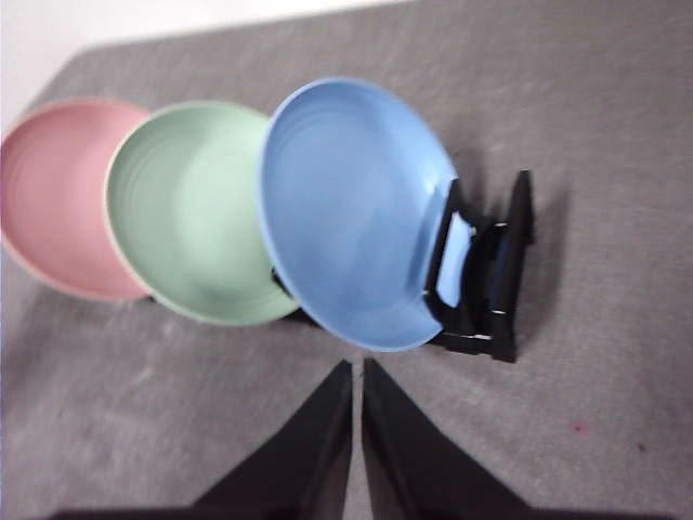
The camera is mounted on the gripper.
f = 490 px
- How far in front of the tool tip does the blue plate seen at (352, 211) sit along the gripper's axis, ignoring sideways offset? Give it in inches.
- It's 9.8 inches.
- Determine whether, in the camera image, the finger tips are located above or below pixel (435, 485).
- The finger tips appear above pixel (435, 485) in the camera image.
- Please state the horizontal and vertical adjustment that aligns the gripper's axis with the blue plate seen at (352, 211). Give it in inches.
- It's 0.1 inches left and 1.1 inches down.
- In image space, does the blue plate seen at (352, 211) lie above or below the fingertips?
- The blue plate seen at (352, 211) appears above the fingertips in the photo.
